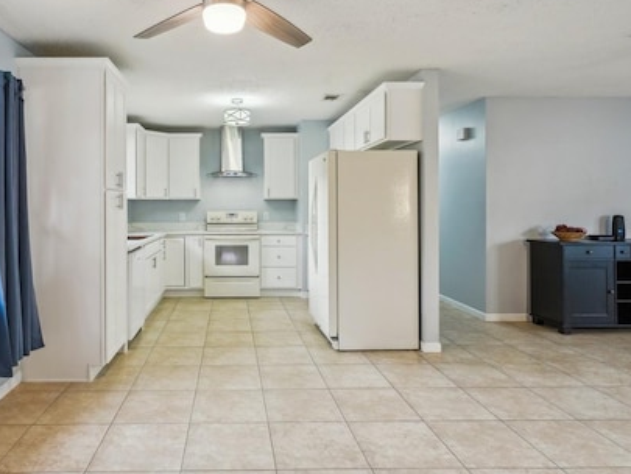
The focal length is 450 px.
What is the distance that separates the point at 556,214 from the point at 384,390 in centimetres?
336

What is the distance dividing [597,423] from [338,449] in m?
1.58

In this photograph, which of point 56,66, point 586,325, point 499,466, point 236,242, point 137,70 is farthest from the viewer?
point 236,242

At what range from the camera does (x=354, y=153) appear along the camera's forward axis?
13.1 ft

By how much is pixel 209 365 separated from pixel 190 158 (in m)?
3.50

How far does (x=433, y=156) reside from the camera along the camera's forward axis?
409 cm

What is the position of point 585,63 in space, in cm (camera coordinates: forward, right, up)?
(407, 220, 146)

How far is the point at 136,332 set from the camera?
4.19m

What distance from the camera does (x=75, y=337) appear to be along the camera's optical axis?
3.06m

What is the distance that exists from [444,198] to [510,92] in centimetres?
160

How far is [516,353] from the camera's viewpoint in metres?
4.25

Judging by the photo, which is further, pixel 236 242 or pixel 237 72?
pixel 236 242

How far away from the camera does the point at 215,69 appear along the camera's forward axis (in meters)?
3.70

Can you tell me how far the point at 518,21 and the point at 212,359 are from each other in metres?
3.30

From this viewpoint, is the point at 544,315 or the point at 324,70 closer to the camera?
the point at 324,70

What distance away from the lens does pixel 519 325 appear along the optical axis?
17.3 ft

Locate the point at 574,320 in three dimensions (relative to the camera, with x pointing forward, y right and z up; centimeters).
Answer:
(493, 247, -80)

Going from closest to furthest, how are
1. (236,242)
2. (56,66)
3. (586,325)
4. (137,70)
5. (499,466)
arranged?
1. (499,466)
2. (56,66)
3. (137,70)
4. (586,325)
5. (236,242)

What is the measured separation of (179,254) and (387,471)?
14.6 feet

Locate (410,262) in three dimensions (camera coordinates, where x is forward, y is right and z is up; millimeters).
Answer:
(4140, 795, -214)

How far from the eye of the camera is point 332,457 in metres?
2.35

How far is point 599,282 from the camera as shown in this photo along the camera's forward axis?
4.98 metres

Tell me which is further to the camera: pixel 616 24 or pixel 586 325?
pixel 586 325
